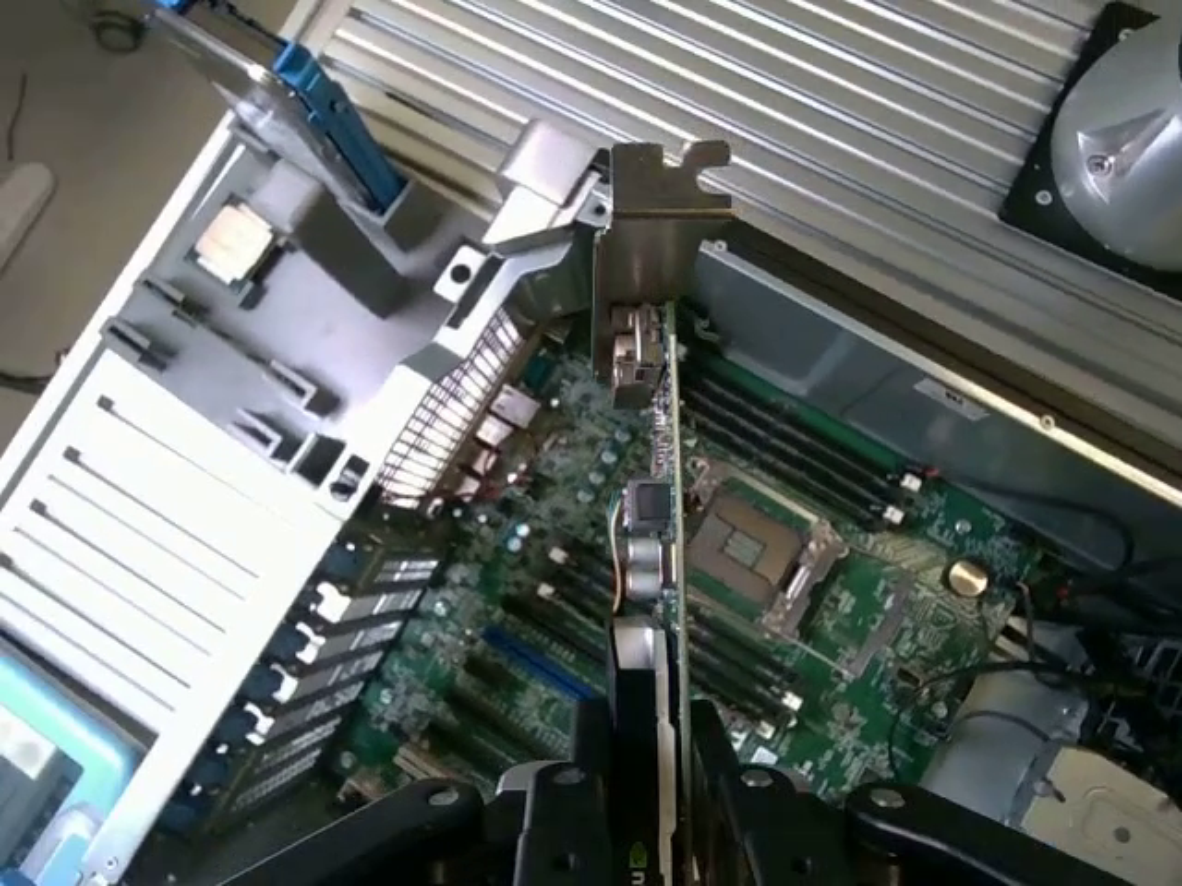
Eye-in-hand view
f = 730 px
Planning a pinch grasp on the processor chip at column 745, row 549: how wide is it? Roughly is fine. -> 0.05 metres
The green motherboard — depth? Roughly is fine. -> 0.41 metres
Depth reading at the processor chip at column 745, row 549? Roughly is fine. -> 0.41 metres
